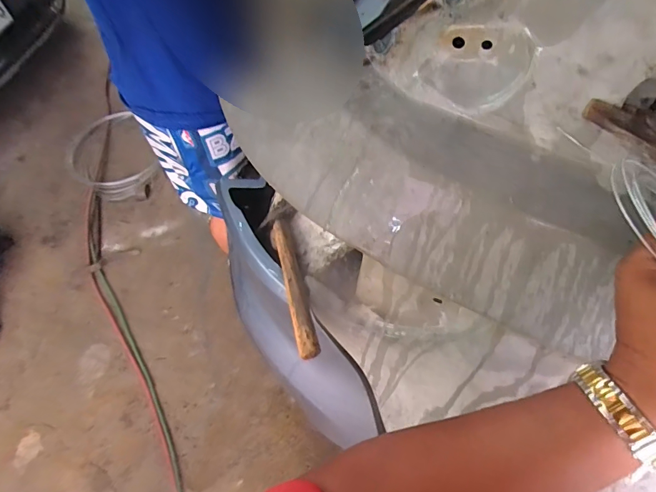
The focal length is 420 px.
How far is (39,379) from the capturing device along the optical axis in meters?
1.366

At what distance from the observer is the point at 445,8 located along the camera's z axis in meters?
0.337

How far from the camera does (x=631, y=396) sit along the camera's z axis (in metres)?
0.254

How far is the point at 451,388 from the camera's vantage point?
498 mm

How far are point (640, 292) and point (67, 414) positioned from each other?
1592 millimetres

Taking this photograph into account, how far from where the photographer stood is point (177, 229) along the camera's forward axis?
169.3cm

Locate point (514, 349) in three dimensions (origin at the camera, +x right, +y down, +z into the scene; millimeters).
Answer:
(180, 100, 406)

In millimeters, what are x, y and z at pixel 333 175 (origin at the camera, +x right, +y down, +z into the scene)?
(5, -68, 403)

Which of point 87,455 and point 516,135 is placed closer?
point 516,135

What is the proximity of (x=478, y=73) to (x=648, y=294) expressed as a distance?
20.4 cm

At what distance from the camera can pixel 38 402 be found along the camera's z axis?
133.7 cm

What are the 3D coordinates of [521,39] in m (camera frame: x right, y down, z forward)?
(0.144, -0.154, 0.313)

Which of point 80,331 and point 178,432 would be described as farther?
point 80,331

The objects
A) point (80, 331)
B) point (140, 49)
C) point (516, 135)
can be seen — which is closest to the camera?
point (516, 135)

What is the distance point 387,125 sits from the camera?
37.3 cm

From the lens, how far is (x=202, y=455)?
51.48 inches

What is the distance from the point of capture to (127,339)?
1.471 metres

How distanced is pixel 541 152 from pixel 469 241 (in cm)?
9.2

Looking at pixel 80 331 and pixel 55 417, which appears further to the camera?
pixel 80 331

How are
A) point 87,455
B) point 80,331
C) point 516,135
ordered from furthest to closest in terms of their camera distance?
point 80,331 > point 87,455 > point 516,135

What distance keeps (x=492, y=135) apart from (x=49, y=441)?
62.33 inches

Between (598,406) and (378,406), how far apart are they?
0.390 meters

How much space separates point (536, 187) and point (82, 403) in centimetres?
153.9
